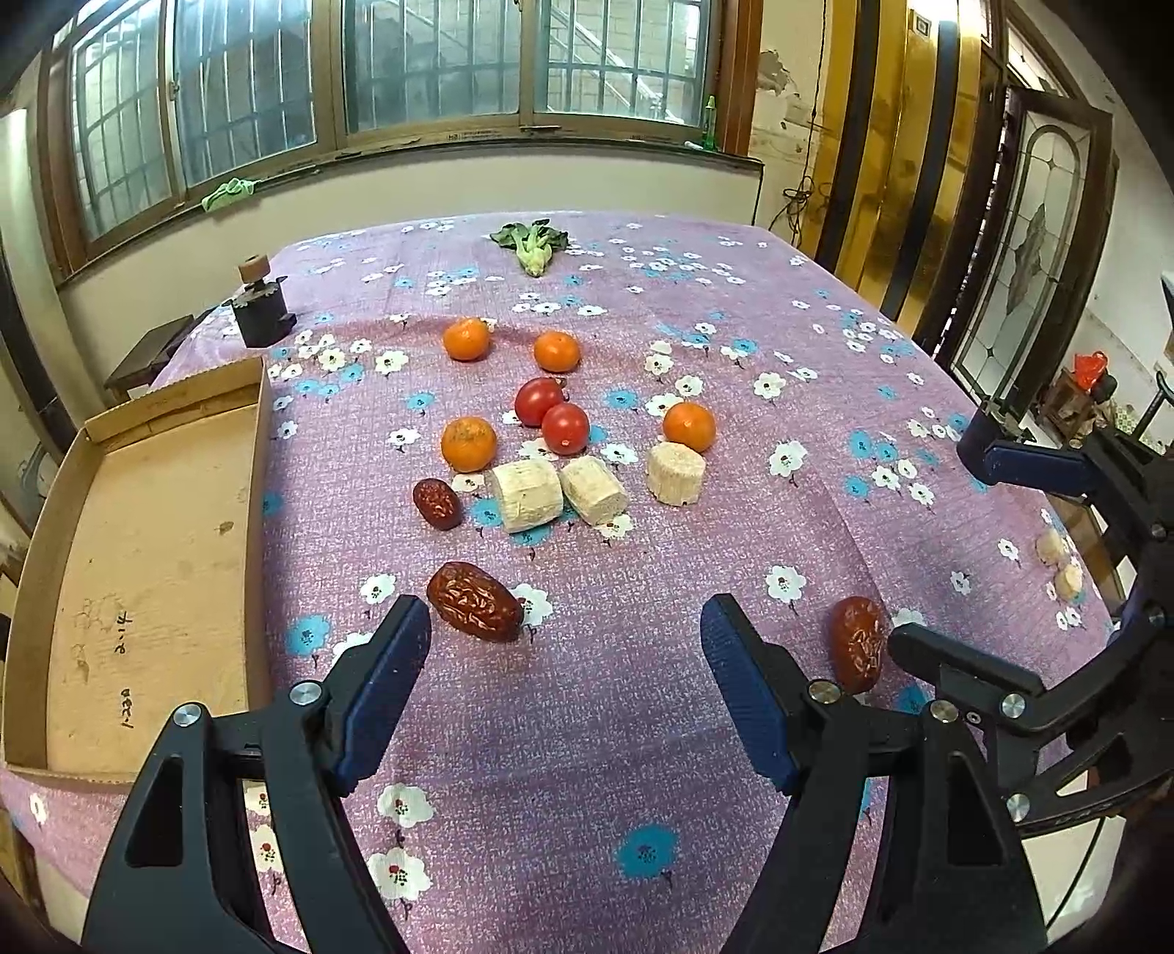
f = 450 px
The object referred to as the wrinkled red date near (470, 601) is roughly 4.4 cm long.
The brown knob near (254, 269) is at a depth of 33.8 cm.
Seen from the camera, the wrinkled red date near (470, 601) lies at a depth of 18.3 cm.
